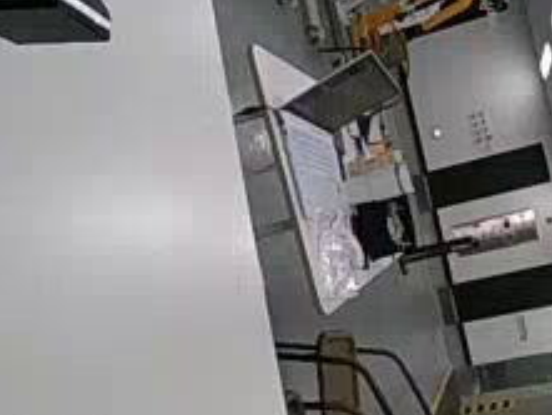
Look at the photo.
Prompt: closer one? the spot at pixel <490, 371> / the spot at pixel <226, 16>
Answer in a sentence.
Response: The nearer to the camera, of the spot at pixel <490, 371> and the spot at pixel <226, 16>, is the spot at pixel <226, 16>.

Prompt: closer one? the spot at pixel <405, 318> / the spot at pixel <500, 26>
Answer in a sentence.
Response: The nearer to the camera, of the spot at pixel <405, 318> and the spot at pixel <500, 26>, is the spot at pixel <405, 318>.

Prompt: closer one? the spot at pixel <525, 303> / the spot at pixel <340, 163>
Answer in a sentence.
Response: The nearer to the camera, of the spot at pixel <525, 303> and the spot at pixel <340, 163>, is the spot at pixel <340, 163>.

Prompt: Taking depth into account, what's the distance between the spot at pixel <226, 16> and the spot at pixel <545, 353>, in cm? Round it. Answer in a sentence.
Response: The spot at pixel <226, 16> and the spot at pixel <545, 353> are 853 cm apart.

